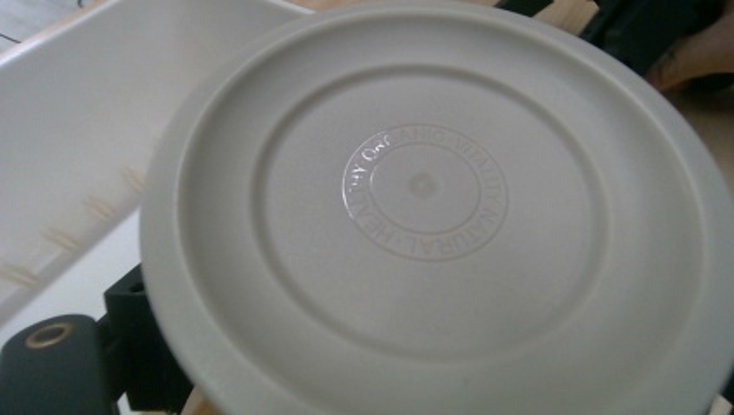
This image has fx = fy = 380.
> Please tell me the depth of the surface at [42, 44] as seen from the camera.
16.7 centimeters
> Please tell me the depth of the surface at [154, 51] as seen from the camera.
20.5 centimeters
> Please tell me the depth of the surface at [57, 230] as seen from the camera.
20.2 centimeters
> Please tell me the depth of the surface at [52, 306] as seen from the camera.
19.6 centimeters
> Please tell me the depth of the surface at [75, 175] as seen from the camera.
19.9 centimeters
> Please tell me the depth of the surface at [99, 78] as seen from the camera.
18.9 centimeters
